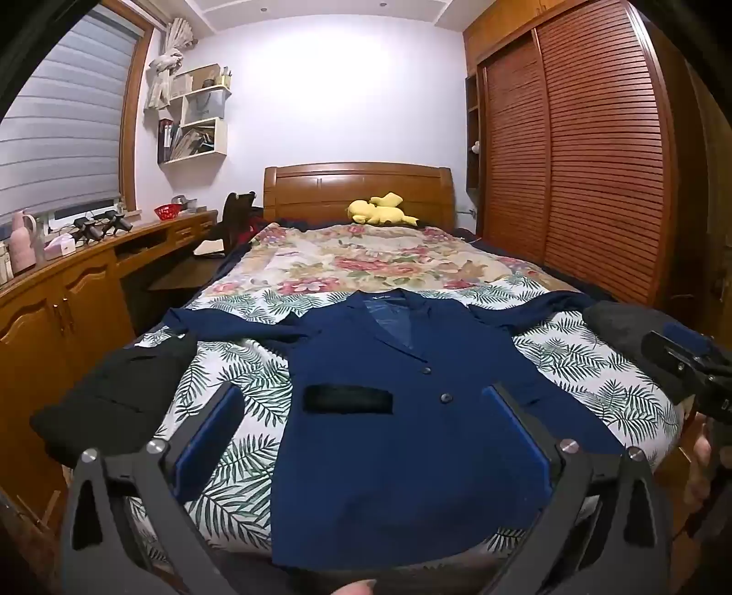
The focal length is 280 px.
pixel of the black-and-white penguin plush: no black-and-white penguin plush visible
est. distance the navy blue blazer @ x=402, y=412 to the spot at x=268, y=104: 2.3 meters
nearest to cam (the spot at x=321, y=469|the spot at x=134, y=383): the spot at x=321, y=469
